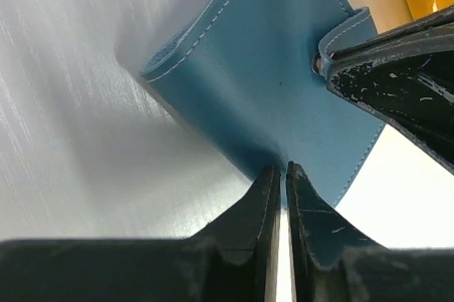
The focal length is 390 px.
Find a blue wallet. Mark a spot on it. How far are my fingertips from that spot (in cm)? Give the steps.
Where the fingertips would meet: at (282, 174), depth ≈ 14.9 cm
Blue wallet: at (233, 72), depth ≈ 13.2 cm
Forward = object depth − fingertip depth = 13.2 − 14.9 = -1.7 cm
Right of the fingertips ≈ -1.7 cm
Down from the fingertips ≈ -3.6 cm
Straight-line distance = √(forward² + right² + down²) = √((-1.7)² + (-1.7)² + (-3.6)²) = 4.3 cm
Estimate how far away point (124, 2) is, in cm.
11.4
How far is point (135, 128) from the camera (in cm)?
12.7
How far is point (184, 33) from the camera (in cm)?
12.3
